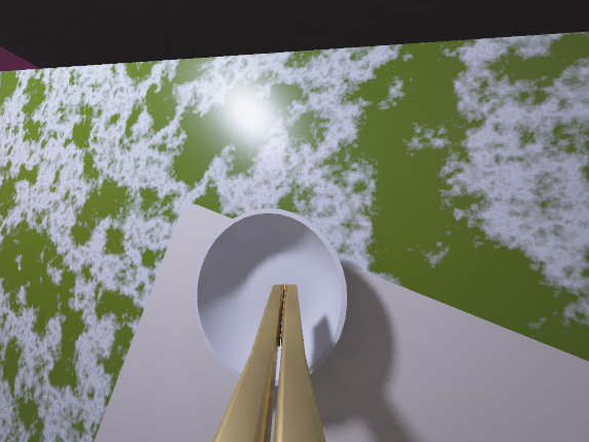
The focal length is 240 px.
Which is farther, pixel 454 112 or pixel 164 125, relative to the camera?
pixel 164 125

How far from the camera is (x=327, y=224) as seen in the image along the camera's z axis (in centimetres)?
16.5

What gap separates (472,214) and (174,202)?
225mm

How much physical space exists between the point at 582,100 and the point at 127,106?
363 millimetres

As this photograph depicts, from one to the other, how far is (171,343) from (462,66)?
0.284 m

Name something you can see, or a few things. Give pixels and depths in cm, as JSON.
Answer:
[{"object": "bowl", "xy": [250, 277], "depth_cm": 17.5}]

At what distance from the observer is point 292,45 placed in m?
0.412

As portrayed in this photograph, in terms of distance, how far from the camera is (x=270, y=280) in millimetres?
169

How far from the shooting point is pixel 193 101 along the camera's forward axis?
23.2cm

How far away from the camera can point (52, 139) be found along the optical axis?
313mm

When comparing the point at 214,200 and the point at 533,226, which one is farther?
the point at 214,200

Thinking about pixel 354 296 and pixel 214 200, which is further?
pixel 214 200

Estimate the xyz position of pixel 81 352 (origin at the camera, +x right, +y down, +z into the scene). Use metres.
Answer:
(-0.199, 0.124, 0.234)

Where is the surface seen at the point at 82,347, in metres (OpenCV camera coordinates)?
(-0.198, 0.120, 0.235)

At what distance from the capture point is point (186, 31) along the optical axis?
445mm

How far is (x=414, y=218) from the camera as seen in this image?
145mm

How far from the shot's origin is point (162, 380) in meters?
0.194

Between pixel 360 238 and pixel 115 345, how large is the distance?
233 mm
